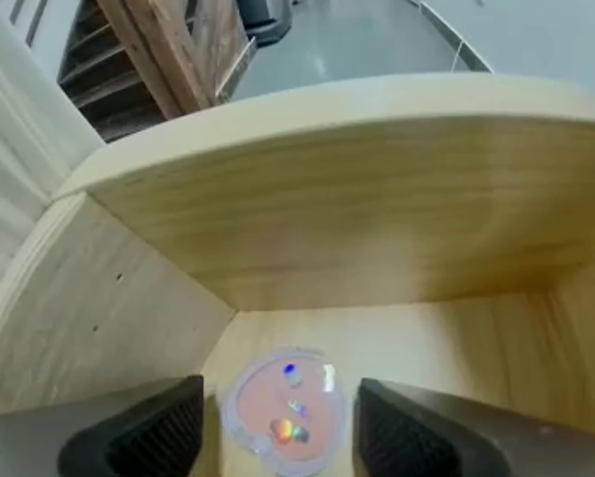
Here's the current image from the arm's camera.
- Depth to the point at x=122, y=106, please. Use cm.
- 121.9 cm from the camera.
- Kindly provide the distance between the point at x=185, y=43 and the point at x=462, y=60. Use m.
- That's roughly 1.493 m.
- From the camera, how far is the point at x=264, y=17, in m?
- It's roughly 1.575 m from the lens.
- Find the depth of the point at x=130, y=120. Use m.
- It's roughly 1.195 m from the lens.
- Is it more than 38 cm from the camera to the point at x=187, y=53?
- Yes
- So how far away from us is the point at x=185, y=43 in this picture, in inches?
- Somewhere near 27.5 in.
